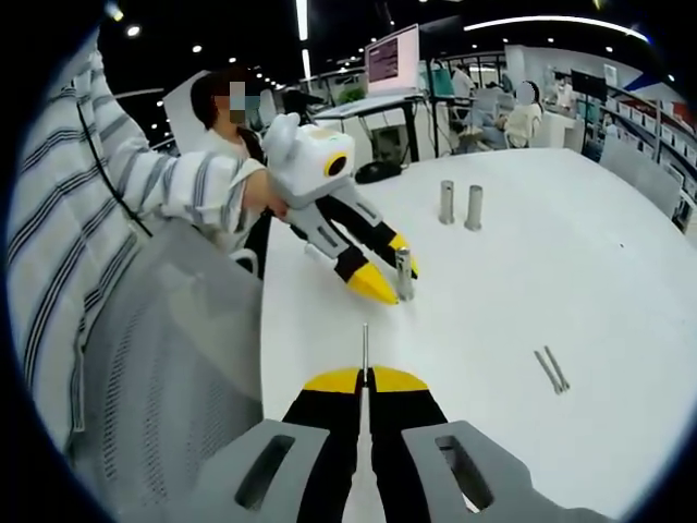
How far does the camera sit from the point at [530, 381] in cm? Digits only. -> 14.3
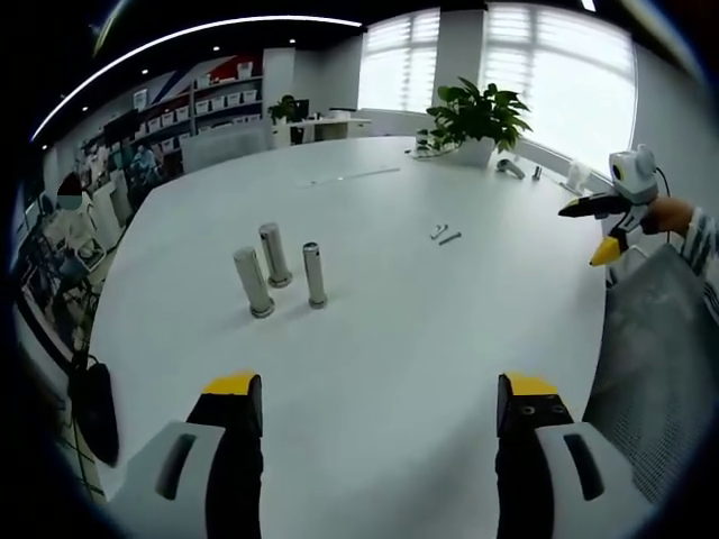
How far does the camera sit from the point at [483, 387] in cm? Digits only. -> 16.1
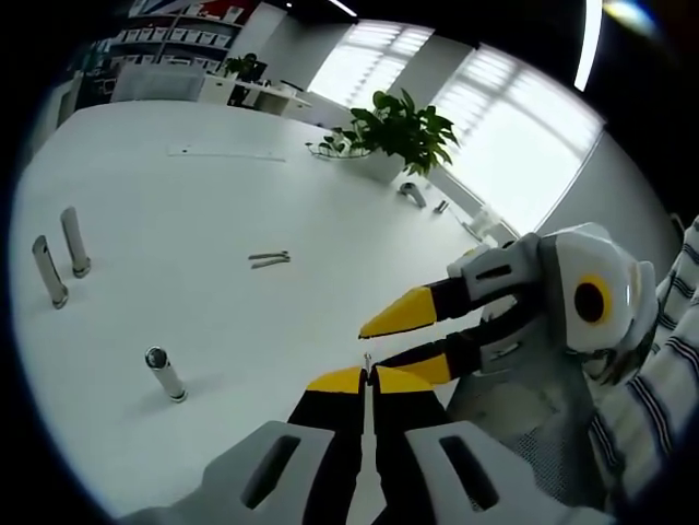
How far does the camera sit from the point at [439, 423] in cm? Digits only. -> 6.2
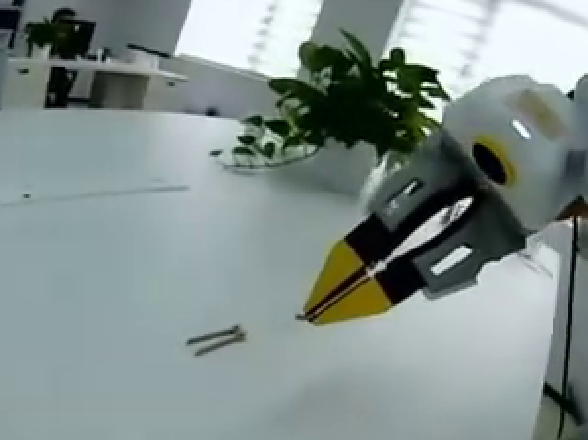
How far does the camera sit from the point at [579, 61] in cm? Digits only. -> 188.8
